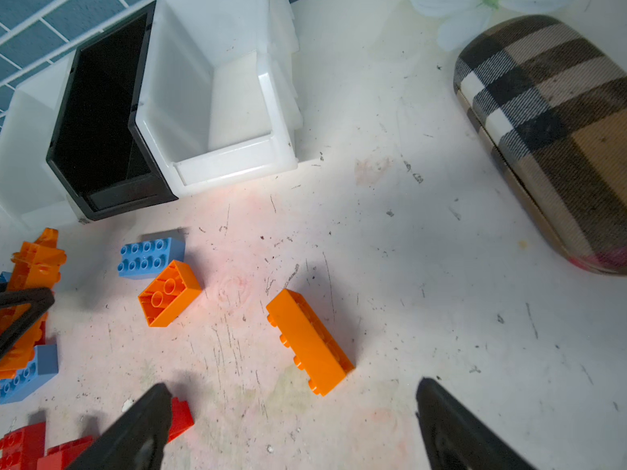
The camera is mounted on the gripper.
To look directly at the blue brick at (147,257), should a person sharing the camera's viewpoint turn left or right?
left
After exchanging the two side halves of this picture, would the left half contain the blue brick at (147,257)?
no
